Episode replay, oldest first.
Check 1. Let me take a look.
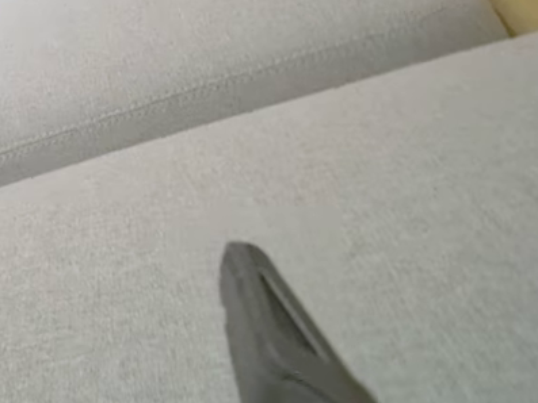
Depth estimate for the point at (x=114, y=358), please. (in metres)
0.242
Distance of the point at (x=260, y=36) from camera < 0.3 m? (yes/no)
No.
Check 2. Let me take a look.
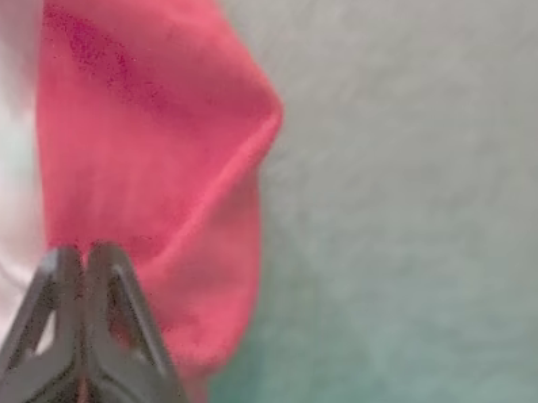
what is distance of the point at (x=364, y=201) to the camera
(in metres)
0.151
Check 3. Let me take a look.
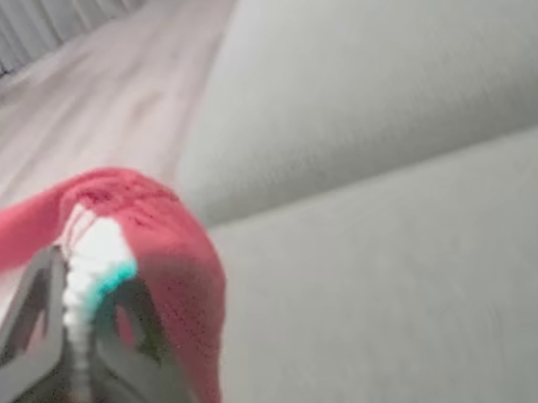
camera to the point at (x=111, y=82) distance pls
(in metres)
2.547
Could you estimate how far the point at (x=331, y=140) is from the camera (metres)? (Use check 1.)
0.355
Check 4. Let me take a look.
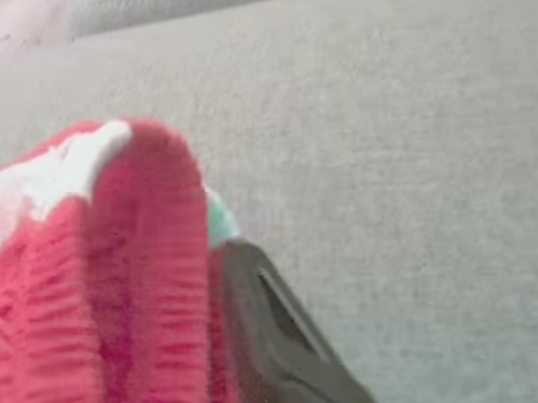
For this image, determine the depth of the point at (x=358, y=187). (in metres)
0.206
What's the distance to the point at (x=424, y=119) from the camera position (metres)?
0.228
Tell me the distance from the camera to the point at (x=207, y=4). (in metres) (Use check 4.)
0.503
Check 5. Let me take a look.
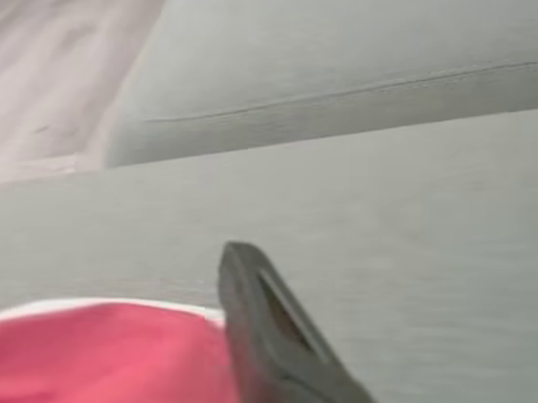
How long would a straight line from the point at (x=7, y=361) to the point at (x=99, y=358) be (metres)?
0.028
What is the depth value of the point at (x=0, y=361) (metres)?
0.186
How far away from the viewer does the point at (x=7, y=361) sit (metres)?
0.186
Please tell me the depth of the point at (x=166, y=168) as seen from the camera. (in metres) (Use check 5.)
0.384
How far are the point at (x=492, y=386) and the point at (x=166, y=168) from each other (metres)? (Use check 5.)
0.219
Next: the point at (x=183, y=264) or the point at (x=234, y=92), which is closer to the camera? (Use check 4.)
point at (x=183, y=264)
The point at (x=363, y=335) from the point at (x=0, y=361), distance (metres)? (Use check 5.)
0.120
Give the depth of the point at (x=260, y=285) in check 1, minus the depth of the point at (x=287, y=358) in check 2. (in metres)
-0.028
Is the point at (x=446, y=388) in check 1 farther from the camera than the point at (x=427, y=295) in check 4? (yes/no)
Yes.
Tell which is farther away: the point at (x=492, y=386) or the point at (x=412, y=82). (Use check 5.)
point at (x=412, y=82)
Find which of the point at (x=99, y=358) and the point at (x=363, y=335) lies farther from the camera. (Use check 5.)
point at (x=363, y=335)
